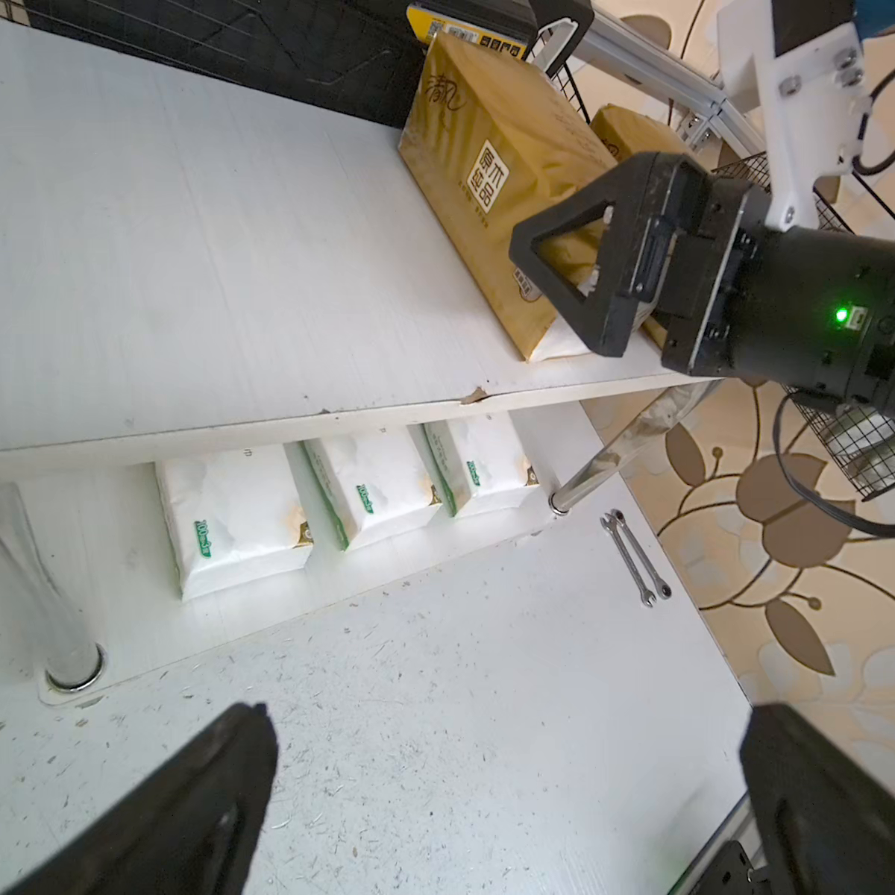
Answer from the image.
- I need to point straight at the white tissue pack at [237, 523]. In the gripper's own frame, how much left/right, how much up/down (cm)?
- Left by 20.1 cm and down by 12.5 cm.
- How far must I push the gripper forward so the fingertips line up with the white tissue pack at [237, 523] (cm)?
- 24.1 cm.
